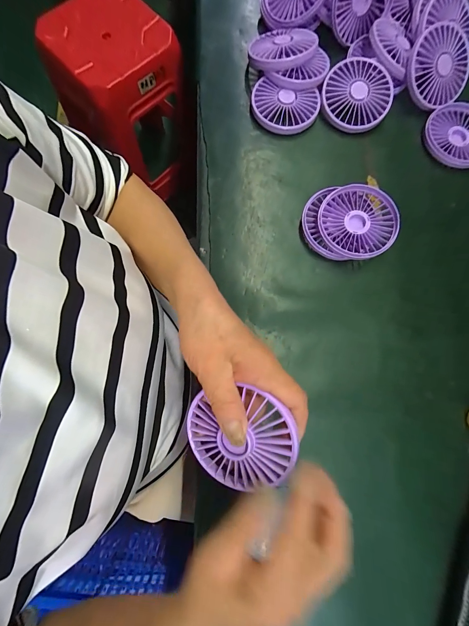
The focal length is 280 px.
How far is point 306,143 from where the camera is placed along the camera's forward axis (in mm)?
384

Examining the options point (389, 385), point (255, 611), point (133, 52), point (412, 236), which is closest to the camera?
point (255, 611)

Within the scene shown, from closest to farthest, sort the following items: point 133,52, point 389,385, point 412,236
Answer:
point 389,385 → point 412,236 → point 133,52

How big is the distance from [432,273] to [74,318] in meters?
0.384

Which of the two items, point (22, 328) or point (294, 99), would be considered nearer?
point (22, 328)

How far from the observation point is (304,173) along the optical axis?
36.8cm

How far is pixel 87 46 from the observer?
69.1 cm

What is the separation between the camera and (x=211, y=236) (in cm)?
34.8

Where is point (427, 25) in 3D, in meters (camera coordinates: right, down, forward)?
(0.240, -0.354, 0.374)

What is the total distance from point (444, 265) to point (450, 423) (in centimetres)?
18.6

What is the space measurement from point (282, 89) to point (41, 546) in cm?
51.2

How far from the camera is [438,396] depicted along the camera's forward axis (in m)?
0.309

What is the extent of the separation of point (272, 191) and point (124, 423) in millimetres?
309

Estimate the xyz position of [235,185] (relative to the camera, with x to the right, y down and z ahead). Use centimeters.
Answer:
(0.1, -15.7, 36.4)

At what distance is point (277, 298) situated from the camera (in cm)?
32.9

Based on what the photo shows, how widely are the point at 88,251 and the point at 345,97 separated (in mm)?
378

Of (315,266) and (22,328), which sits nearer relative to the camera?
(22,328)

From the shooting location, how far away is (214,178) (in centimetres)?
36.3

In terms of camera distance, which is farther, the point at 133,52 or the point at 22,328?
the point at 133,52

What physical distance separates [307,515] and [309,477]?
2.2 cm

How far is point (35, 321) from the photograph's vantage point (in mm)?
167

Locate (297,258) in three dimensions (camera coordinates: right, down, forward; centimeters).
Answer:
(7.5, -6.3, 34.4)

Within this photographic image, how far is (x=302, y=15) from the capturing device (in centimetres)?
39.4
